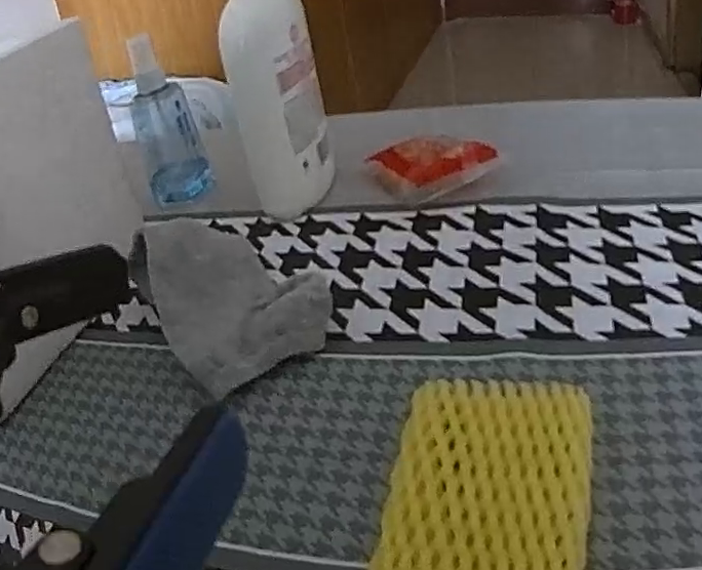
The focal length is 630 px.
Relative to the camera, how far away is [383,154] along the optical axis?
41.4 centimetres

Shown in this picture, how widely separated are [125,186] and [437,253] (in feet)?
0.654

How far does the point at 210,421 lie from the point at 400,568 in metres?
0.106

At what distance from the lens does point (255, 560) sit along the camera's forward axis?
8.38 inches

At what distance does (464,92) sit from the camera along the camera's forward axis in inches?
101.46

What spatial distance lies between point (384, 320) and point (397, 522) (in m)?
0.123

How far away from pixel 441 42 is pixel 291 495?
3361 millimetres

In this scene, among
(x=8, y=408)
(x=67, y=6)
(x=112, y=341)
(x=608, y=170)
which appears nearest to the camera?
(x=8, y=408)

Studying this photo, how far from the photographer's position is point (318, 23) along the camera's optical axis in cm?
181.8

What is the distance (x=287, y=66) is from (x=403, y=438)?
9.19 inches

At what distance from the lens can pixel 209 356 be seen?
0.281m

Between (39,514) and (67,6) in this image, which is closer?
(39,514)

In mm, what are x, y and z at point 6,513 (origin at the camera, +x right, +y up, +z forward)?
(-166, -106, 249)

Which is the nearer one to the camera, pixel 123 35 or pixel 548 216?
pixel 548 216

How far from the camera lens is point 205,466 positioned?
102 millimetres

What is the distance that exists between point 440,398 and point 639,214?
180 mm

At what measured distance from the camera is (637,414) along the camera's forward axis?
22.4 cm

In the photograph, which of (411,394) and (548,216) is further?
(548,216)

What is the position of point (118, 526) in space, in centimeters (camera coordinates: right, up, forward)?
(-3.5, -3.5, 8.3)

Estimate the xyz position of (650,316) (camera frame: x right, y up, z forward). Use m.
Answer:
(0.135, -0.016, 0.264)

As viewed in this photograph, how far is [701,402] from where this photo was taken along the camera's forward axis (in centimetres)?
21.9

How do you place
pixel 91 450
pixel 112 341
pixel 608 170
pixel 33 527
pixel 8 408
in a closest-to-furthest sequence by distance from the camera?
pixel 33 527 → pixel 91 450 → pixel 8 408 → pixel 112 341 → pixel 608 170

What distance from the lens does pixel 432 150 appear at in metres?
0.387
